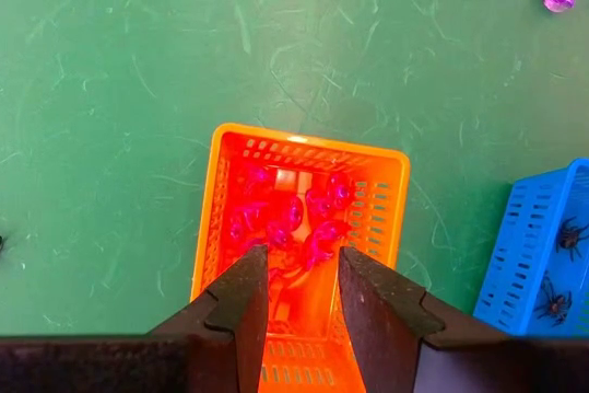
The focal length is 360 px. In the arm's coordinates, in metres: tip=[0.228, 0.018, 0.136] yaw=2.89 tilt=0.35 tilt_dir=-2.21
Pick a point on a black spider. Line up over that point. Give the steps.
Black spider: at (569, 238)
Spot straight below the gripper: (261, 221)
Gap right in the image ≈ 0.249 m
Gap up in the image ≈ -0.017 m
Image right, in the arm's axes = (cos(yaw), sin(yaw)) = (cos(2.89), sin(2.89)) = (-0.969, 0.249)
Image up, in the arm's axes = (-sin(yaw), cos(yaw)) = (-0.249, -0.969)
Move = gap right × image right + gap up × image up = 0.249 × (-0.969, 0.249) + (-0.017) × (-0.249, -0.969) = (-0.237, 0.078) m
Goal = tip + move = (0.228, 0.018) + (-0.237, 0.078) = (-0.009, 0.096) m
Distance to move = √((-0.237)² + 0.078²) = 0.250 m
Lined up before moving (within 0.02 m)? 0.250 ≥ 0.02, so no
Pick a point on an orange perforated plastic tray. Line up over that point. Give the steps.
Orange perforated plastic tray: at (309, 365)
Spot straight below the gripper: (261, 221)
Gap right in the image ≈ 0.030 m
Gap up in the image ≈ -0.092 m
Image right, in the arm's axes = (cos(yaw), sin(yaw)) = (cos(2.89), sin(2.89)) = (-0.969, 0.249)
Image up, in the arm's axes = (-sin(yaw), cos(yaw)) = (-0.249, -0.969)
Move = gap right × image right + gap up × image up = 0.030 × (-0.969, 0.249) + (-0.092) × (-0.249, -0.969) = (-0.006, 0.097) m
Goal = tip + move = (0.228, 0.018) + (-0.006, 0.097) = (0.222, 0.115) m
Distance to move = √((-0.006)² + 0.097²) = 0.097 m
Lined up before moving (within 0.02 m)? 0.097 ≥ 0.02, so no
